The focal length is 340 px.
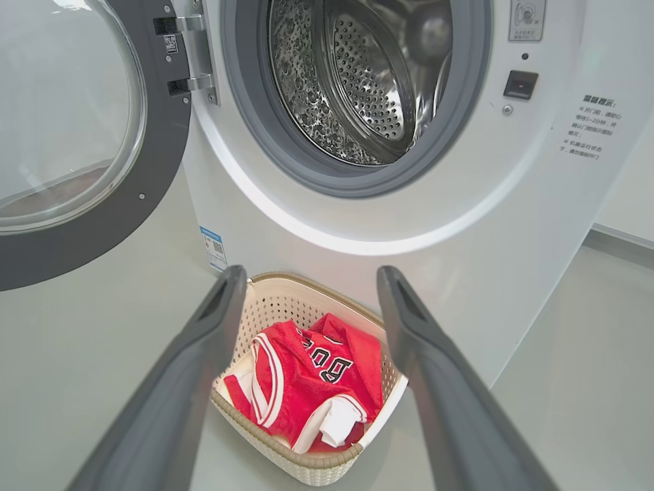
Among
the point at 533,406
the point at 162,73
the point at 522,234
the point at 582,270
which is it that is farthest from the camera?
the point at 582,270

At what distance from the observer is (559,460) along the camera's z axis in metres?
0.474

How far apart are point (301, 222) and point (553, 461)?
511 mm

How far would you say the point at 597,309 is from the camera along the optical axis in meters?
0.730

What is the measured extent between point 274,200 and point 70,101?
0.280m

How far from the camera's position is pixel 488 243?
14.26 inches

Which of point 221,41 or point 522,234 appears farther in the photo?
point 221,41

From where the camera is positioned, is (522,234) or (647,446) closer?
(522,234)

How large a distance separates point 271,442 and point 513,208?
34.5 cm

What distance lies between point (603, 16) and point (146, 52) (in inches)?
17.85

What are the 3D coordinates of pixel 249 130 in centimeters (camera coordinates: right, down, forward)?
(-11.4, -16.7, 49.0)

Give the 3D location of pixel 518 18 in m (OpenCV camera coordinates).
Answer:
(0.152, -0.180, 0.282)

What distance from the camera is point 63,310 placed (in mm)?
652

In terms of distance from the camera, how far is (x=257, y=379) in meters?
0.479

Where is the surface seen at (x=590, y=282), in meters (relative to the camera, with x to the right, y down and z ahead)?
(0.614, 0.087, 0.802)

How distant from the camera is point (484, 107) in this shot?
1.068 ft

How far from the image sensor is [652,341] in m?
0.662

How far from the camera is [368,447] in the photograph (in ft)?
1.565

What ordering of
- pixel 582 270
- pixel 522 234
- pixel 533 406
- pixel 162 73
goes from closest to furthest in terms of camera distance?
pixel 522 234, pixel 162 73, pixel 533 406, pixel 582 270

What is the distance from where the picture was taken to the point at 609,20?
0.792ft

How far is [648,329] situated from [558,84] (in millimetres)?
695

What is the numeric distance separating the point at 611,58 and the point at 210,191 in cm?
52.5
